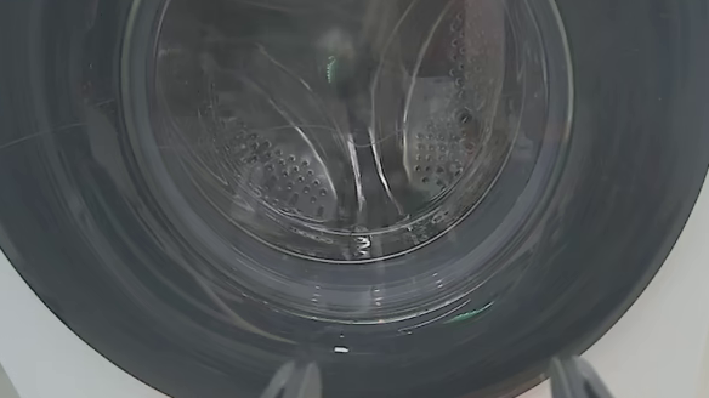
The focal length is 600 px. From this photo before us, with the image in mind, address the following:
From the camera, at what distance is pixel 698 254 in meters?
0.438

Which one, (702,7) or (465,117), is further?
(465,117)

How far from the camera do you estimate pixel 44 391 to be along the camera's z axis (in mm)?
437

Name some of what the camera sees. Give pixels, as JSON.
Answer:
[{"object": "door", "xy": [327, 136]}]

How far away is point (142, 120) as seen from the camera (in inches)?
16.14

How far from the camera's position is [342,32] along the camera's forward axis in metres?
0.425

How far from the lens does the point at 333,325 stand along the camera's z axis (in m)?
0.454

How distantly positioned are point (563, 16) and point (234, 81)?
0.220m

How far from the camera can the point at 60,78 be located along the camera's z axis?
36.4 centimetres

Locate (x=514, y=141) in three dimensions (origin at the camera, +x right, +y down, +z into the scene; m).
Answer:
(0.119, -0.042, 0.443)

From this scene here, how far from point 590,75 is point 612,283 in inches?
5.77

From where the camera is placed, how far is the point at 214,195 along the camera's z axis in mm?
441

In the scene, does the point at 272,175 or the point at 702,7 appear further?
the point at 272,175

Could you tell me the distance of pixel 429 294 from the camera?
0.460 metres

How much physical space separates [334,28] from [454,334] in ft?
0.765

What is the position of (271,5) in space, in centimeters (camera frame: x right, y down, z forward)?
(-5.0, -12.0, 41.0)

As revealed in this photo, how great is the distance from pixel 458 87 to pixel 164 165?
0.210 metres
